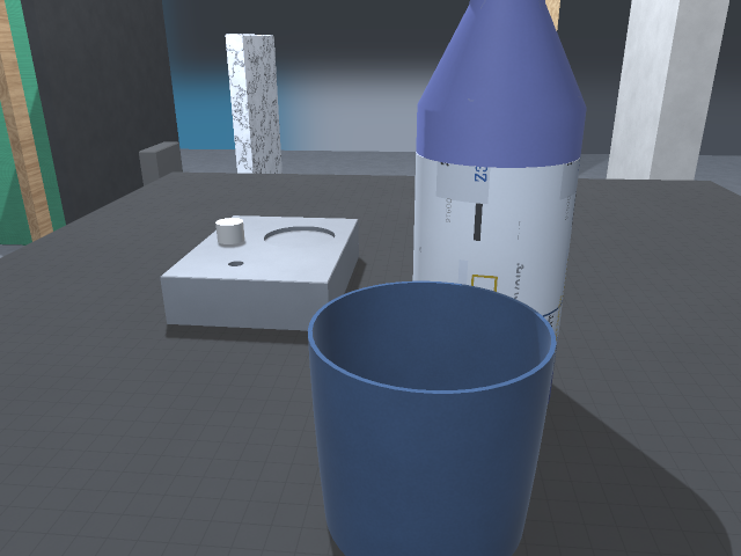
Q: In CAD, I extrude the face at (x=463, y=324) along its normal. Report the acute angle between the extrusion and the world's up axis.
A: 89 deg.
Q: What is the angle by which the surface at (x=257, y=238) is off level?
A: 1 deg.
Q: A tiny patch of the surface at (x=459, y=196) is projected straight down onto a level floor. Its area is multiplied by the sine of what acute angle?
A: 0 deg.
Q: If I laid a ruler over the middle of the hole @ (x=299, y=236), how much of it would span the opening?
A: 2 inches.
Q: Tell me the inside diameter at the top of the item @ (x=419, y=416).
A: 3 inches.
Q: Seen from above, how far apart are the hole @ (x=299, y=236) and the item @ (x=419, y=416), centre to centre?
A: 8 inches.
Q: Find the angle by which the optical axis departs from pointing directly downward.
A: 68 deg.
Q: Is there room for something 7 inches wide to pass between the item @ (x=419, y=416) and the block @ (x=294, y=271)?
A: Nope.
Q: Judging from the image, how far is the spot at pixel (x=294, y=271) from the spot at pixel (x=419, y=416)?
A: 7 inches.
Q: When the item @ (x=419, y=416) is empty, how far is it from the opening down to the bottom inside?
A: 2 inches.
